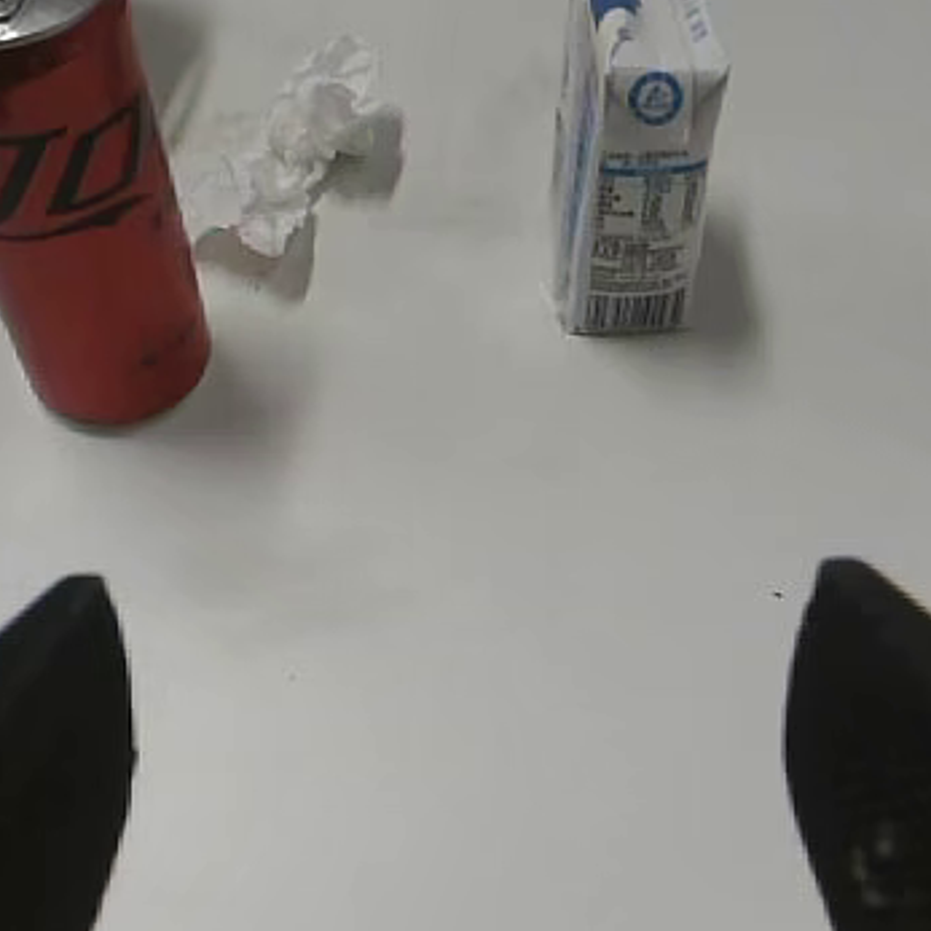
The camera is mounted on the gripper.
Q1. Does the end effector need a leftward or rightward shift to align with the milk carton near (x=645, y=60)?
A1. Right

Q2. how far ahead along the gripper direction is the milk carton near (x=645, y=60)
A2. Approximately 24.7 cm

